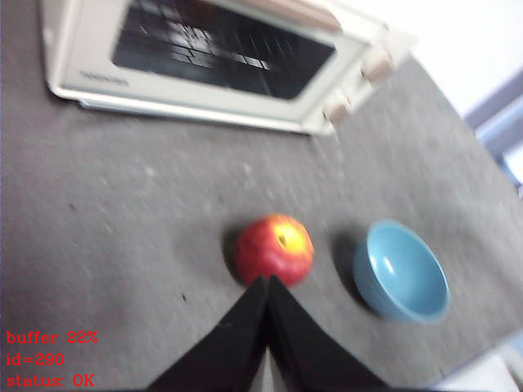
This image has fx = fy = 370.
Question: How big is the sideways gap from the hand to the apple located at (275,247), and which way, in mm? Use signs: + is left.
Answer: -6

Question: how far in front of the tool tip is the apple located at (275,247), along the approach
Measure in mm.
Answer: 191

